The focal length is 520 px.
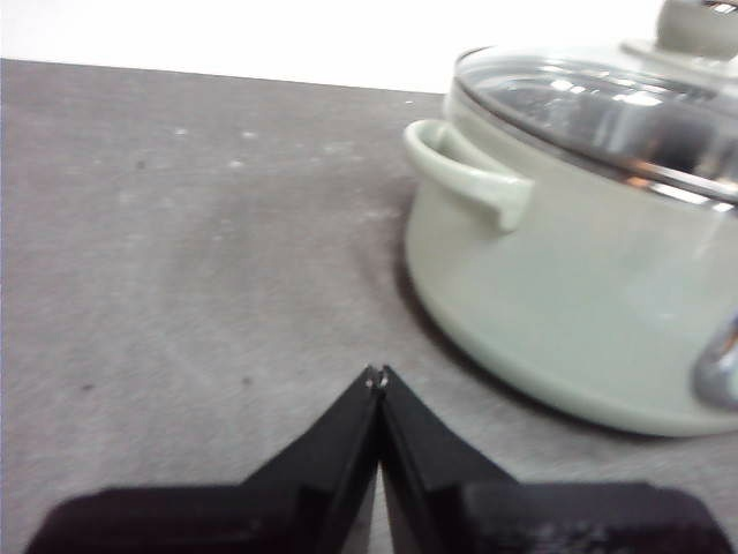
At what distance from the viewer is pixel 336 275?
0.35 meters

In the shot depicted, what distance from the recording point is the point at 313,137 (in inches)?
21.61

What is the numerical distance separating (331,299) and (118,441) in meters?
0.14

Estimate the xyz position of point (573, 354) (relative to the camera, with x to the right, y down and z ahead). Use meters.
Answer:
(0.090, 0.035, 0.241)

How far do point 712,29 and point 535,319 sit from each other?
0.515 feet

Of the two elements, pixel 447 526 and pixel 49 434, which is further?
pixel 49 434

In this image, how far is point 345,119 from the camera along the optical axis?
60.8cm

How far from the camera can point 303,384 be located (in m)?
0.27

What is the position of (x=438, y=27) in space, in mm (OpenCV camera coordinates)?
(83, -342, 717)

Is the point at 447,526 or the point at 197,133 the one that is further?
the point at 197,133

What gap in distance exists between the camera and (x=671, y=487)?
10.06 inches

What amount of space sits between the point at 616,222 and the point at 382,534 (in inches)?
6.15

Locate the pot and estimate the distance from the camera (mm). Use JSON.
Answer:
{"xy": [578, 289], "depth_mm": 226}

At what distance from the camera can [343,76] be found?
0.72 meters

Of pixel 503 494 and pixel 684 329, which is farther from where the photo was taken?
pixel 684 329

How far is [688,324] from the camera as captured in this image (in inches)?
8.51

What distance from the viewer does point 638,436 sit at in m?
0.28

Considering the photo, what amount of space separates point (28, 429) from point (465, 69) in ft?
0.93
